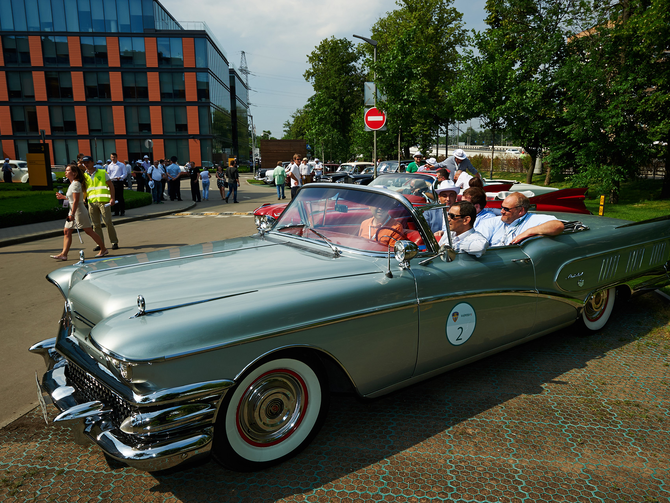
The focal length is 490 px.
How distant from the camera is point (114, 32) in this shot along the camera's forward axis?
51.1m

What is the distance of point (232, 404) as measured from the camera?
8.51 ft

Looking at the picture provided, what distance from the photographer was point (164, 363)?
2.35 m

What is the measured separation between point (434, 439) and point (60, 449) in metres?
2.37

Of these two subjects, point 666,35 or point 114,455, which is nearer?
point 114,455

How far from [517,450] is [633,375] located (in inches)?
68.3

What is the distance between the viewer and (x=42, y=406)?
281 centimetres

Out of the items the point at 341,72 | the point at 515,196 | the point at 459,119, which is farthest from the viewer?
the point at 341,72

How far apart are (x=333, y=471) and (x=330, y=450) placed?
0.73 feet

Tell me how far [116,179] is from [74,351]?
14.3m

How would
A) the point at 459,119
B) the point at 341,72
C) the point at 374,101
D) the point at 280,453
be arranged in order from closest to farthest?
the point at 280,453
the point at 374,101
the point at 459,119
the point at 341,72

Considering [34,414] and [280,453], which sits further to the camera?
[34,414]

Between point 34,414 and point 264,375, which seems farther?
point 34,414

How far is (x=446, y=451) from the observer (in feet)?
9.93

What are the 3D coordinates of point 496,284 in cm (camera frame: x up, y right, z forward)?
(-25, 122, 365)

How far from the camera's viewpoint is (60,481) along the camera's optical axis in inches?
110

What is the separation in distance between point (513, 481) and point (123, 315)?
2.33 meters

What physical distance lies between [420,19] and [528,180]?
20636 millimetres

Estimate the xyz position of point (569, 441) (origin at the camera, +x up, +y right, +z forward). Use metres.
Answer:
(-1.23, 1.52, 3.11)

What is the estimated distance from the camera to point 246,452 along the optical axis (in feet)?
8.97

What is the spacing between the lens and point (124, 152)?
53.0 m

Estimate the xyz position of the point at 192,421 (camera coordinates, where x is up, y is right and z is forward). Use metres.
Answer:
(-0.83, -0.70, 2.41)

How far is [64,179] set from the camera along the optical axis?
32.3 meters
